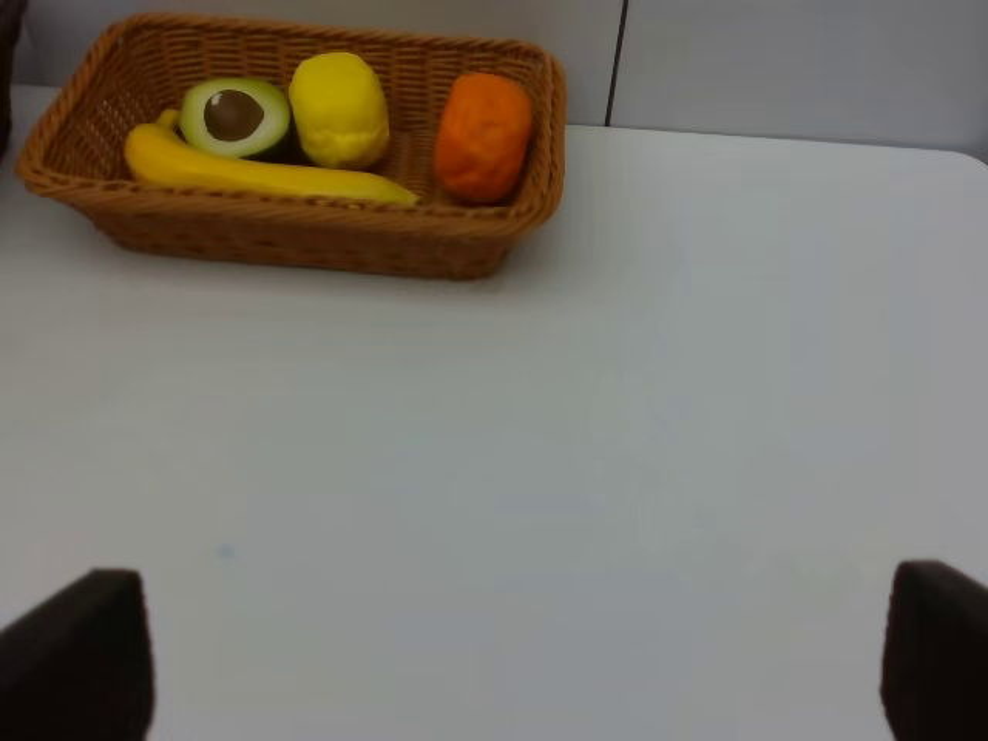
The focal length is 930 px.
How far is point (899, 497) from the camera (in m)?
0.46
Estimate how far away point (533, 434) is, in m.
0.48
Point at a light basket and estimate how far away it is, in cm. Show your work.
Position in the image: (294, 238)
Edge pixels: (36, 124), (564, 167)
Span in pixels = √((564 - 36)² + (167 - 124)²) = 530 px
Real span ≈ 29.5 cm
Depth = focal length × real span / span in pixels = 930 × 29.5 / 530 = 51.8 cm
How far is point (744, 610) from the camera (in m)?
0.42
